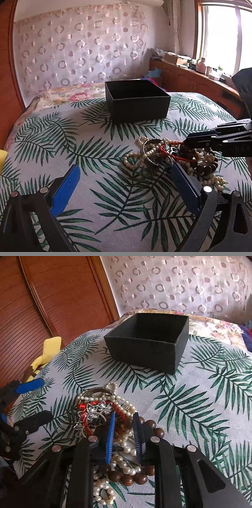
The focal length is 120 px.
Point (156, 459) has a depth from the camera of 6.2 centimeters.
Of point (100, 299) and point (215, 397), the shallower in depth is point (215, 397).
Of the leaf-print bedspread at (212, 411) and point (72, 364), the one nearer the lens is the leaf-print bedspread at (212, 411).
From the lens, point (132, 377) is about 19.7 centimeters away.
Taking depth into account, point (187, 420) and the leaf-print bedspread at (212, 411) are 3.8 centimeters apart.
